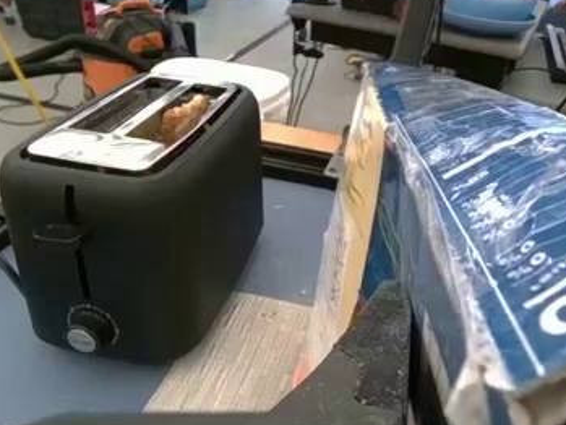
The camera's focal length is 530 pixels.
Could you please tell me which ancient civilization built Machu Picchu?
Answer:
The Inca
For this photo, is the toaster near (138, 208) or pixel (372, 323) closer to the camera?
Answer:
Pixel (372, 323)
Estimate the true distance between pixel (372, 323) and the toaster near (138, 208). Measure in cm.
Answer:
Approximately 30.4 centimeters
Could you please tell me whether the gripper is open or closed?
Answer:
It's hard to tell
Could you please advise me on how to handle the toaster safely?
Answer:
Make sure it is unplugged and cool, then hold it by its outer sides and keep it upright.
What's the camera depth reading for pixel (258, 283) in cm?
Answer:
Approximately 54.6 centimeters
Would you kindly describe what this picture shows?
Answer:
A cluttered indoor workspace is seen from close up, with a black two-slot appliance holding a piece of browned food on the left and a worn blue package covered in shiny plastic on the right.
